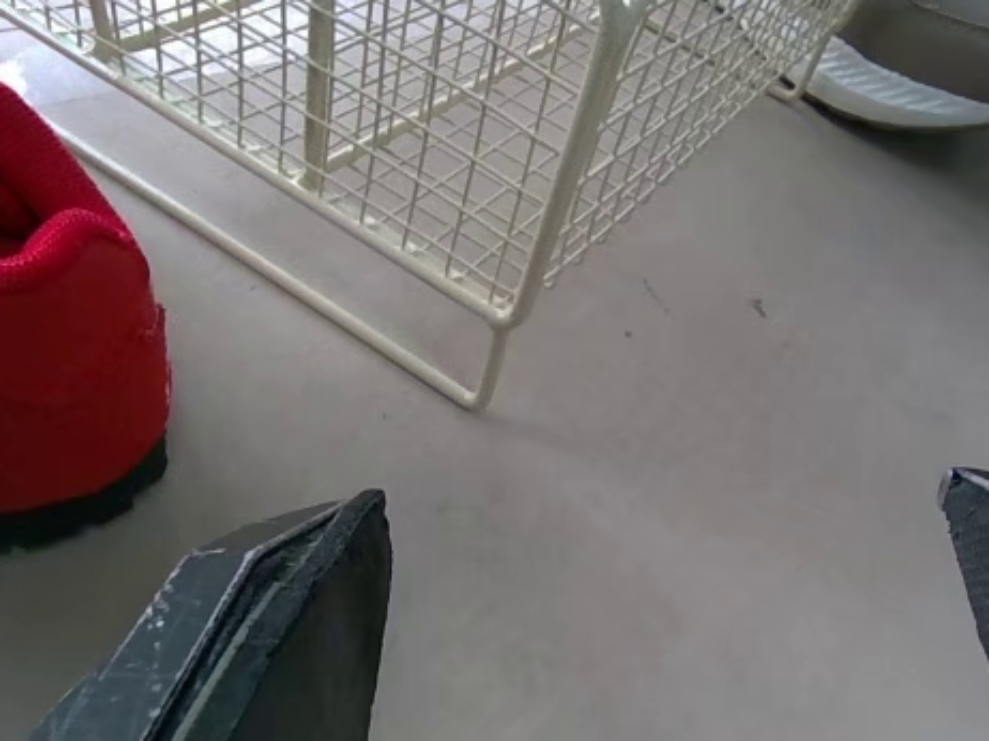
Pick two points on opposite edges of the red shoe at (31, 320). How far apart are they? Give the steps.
Actual span ≈ 8.0 cm
Edges: (31, 108), (31, 545)
Span in the image = 545 − 108 = 437 px
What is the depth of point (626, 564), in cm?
19.8
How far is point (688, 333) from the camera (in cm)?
25.5
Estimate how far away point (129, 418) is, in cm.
15.5
